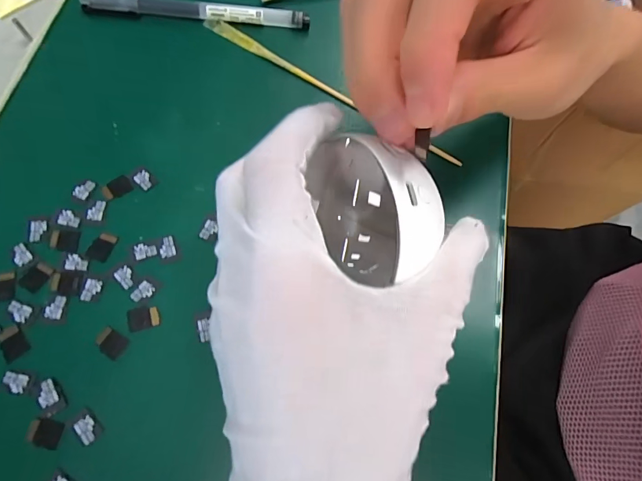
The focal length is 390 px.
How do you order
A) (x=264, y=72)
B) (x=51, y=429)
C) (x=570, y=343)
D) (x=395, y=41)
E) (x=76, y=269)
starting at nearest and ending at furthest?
(x=395, y=41) → (x=51, y=429) → (x=76, y=269) → (x=264, y=72) → (x=570, y=343)

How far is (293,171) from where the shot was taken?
136mm

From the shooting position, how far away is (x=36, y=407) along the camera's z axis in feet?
0.610

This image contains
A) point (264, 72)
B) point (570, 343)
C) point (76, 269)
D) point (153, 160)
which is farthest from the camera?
point (570, 343)

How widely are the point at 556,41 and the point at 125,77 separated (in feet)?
0.780

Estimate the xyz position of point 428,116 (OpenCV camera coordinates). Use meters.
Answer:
(0.033, -0.038, 0.119)

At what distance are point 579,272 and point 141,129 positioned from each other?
1.309 ft

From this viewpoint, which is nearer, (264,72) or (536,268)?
(264,72)

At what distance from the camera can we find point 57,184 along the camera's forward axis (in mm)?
224

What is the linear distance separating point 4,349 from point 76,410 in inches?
1.84

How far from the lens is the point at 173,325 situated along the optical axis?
0.661 ft

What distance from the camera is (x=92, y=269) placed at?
20.8cm

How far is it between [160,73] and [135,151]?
58 mm

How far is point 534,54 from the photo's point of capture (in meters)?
0.142

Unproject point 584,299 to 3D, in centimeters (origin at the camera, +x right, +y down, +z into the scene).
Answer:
(25.7, 5.7, 37.4)

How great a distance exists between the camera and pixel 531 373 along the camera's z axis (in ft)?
1.215

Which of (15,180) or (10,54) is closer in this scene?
(15,180)

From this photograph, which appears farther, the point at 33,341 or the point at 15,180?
the point at 15,180

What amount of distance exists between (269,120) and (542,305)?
0.318m

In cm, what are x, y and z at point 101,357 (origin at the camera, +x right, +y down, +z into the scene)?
(-10.6, 5.7, 19.6)

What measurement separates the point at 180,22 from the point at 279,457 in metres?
0.270

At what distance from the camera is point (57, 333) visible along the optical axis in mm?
198

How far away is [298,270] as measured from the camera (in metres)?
0.126
